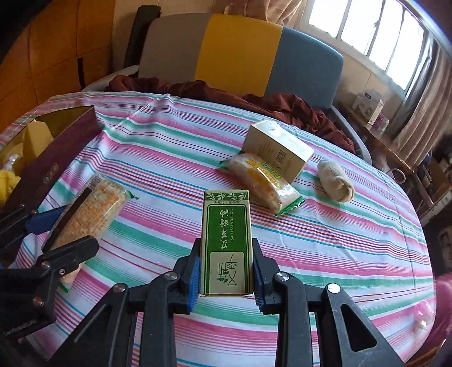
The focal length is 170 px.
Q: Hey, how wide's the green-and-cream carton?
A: about 0.031 m
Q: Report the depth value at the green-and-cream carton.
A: about 0.101 m
